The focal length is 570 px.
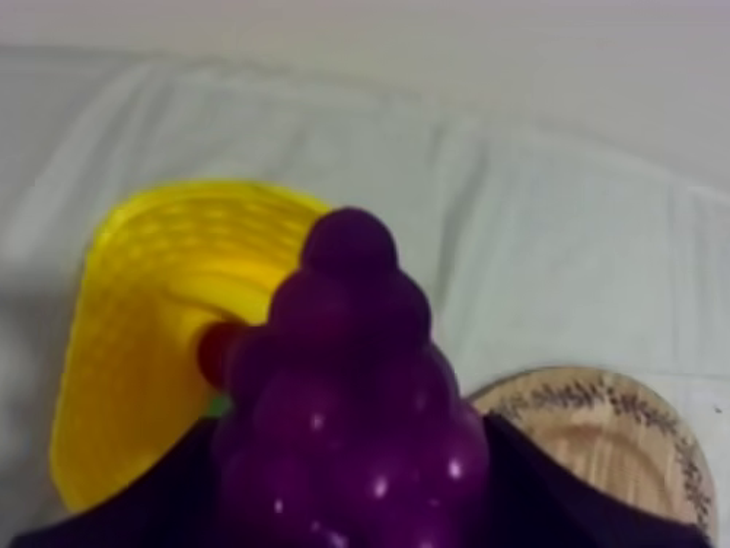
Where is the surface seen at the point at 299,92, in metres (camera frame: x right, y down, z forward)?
(-0.062, -0.175, 0.522)

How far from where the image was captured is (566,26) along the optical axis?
1.426 feet

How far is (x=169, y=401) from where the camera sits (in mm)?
411

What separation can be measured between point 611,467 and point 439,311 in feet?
0.702

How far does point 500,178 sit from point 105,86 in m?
0.398

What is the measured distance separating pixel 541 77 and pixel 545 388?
288mm

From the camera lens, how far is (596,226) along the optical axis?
53.1 cm

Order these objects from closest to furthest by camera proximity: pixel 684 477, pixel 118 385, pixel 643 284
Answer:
pixel 118 385 < pixel 684 477 < pixel 643 284

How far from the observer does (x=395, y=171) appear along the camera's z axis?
0.509 meters

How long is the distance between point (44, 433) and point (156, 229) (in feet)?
0.639

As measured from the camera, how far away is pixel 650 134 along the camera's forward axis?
1.768 ft

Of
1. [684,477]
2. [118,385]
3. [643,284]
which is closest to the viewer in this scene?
[118,385]

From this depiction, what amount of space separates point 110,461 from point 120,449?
15 mm

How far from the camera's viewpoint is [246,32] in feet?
1.598

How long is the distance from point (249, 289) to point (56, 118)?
271 mm

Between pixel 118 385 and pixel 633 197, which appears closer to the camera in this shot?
pixel 118 385

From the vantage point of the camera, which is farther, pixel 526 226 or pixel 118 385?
pixel 526 226

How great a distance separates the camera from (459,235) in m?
0.499

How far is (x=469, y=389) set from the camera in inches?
17.98

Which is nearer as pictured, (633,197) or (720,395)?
(720,395)

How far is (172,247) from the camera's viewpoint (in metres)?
0.397

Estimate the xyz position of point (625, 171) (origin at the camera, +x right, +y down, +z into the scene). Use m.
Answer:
(0.285, -0.112, 0.562)

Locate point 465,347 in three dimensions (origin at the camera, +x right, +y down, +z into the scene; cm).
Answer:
(8.5, 6.2, 46.8)
